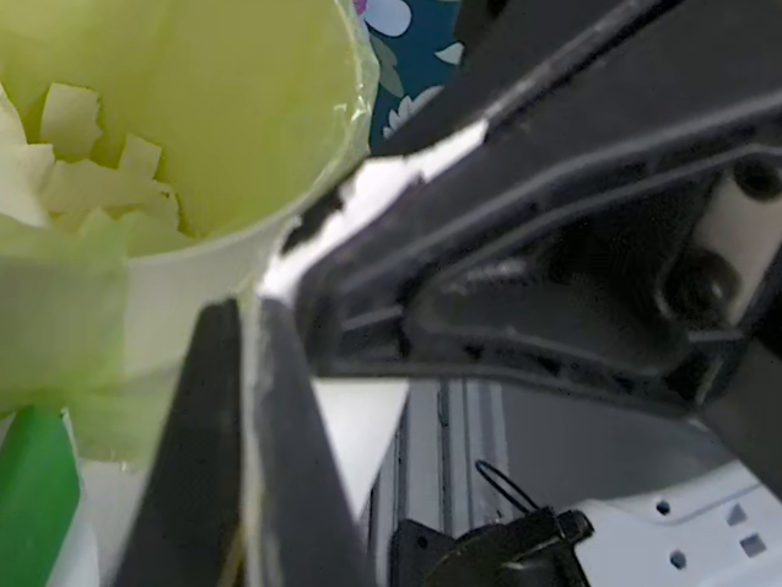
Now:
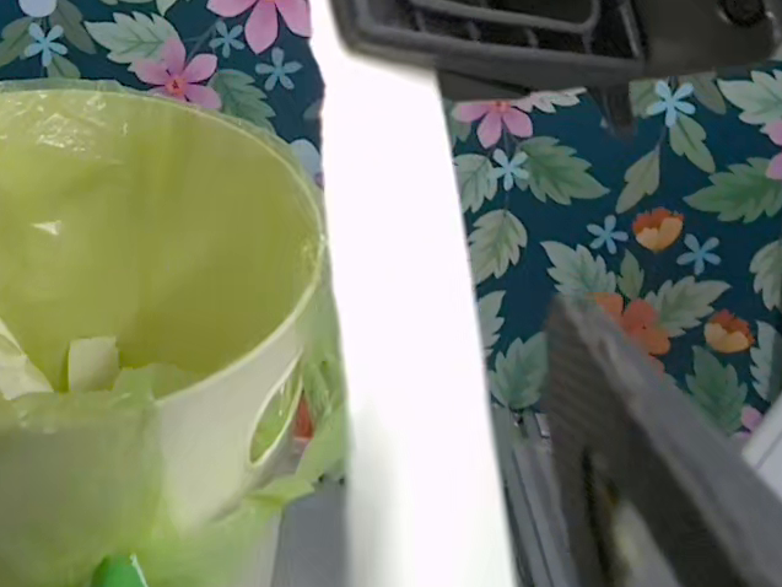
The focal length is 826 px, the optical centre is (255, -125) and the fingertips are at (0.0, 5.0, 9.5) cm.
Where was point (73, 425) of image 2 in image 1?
[25, 260]
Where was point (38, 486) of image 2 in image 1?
out of view
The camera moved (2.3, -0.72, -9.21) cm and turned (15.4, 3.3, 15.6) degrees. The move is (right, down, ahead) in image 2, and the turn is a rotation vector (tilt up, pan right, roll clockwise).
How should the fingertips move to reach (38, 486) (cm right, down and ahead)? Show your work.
Match in image 1: out of view, so can't triangulate
Depth by eye ≈ 26.4 cm
Right of the camera ≈ -6.9 cm
Down from the camera ≈ 18.3 cm
From the fingertips = (right, down, depth) - fingertips = (-6.9, 18.3, 26.4) - (0.0, 5.0, 9.5) = (-6.9, 13.3, 16.9) cm
Between the fingers? no
